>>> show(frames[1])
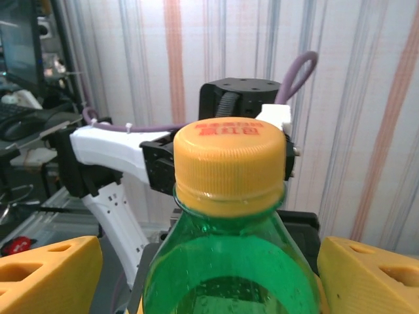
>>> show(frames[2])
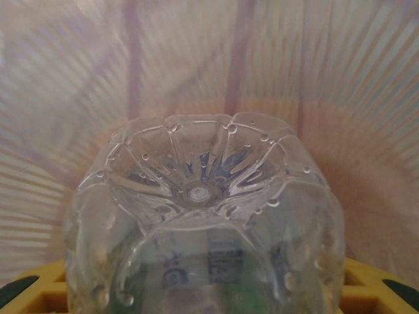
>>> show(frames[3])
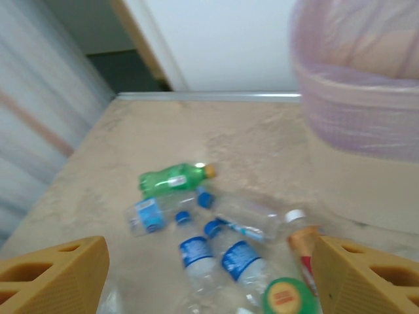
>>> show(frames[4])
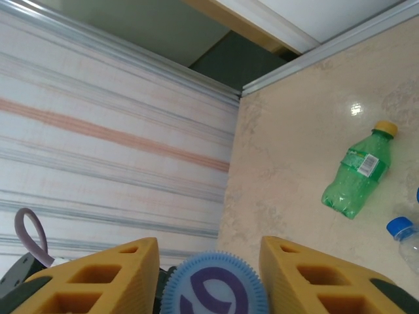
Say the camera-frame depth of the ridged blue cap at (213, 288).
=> 7.5 centimetres
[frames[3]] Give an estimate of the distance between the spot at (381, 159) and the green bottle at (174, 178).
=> 37.1 centimetres
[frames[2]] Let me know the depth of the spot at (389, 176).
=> 16.2 centimetres
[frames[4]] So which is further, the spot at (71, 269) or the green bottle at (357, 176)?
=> The green bottle at (357, 176)
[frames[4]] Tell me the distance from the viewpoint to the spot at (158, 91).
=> 78.5 centimetres
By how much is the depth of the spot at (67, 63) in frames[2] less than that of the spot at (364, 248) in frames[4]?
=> 27.5 centimetres
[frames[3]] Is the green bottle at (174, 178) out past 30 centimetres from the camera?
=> Yes
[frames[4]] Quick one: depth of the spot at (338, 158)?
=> 48.6 centimetres
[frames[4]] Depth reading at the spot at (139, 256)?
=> 7.5 centimetres
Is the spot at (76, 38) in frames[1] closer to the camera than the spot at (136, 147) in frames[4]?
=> Yes
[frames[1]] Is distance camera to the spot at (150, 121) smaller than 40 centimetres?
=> No
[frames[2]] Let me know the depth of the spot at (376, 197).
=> 18.3 centimetres
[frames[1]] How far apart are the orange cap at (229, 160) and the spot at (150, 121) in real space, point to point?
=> 66.3 centimetres
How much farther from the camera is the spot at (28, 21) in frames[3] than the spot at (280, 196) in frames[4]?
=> 12.2 centimetres
